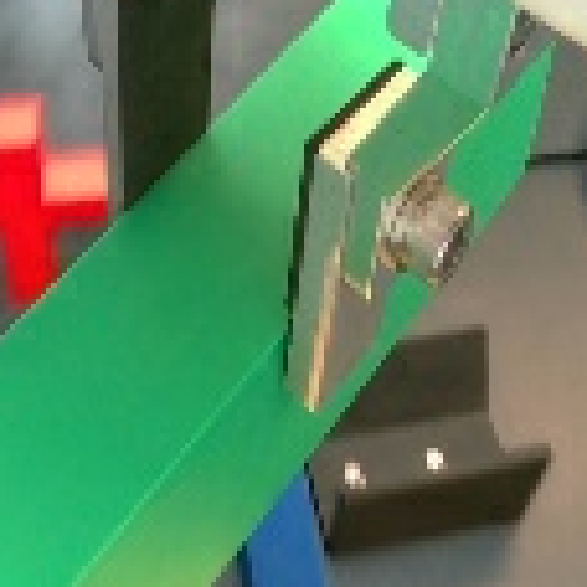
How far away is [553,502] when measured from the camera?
0.495m

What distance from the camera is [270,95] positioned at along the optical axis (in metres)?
0.191

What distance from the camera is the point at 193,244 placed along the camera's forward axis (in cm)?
16.4

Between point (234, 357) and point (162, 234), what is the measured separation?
0.028 m

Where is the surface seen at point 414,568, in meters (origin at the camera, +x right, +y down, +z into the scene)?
(0.068, 0.117, 0.458)

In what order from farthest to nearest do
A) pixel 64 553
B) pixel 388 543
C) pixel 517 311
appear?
pixel 517 311 → pixel 388 543 → pixel 64 553

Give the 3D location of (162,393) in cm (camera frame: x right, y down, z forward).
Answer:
(-2.4, 1.4, 14.5)

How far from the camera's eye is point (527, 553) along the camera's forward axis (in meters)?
0.473

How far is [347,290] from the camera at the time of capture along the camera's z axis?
141 mm

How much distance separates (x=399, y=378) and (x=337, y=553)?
0.093 meters

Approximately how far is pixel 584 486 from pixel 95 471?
1.400ft

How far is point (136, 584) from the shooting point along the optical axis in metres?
0.142

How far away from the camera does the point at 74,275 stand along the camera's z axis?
0.516 feet

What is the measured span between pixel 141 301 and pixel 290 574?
0.892 feet

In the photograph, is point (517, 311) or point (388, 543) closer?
point (388, 543)

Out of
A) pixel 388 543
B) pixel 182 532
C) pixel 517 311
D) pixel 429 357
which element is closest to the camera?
pixel 182 532

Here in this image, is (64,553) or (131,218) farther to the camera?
(131,218)

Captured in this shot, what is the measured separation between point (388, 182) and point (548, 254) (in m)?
0.508

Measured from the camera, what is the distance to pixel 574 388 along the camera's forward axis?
545 millimetres

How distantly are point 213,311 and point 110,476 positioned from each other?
0.033m

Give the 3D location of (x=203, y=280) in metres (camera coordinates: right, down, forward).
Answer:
(-0.018, -0.002, 0.159)

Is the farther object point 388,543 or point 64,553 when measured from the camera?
point 388,543

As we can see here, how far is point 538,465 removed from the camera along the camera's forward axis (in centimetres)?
45.1
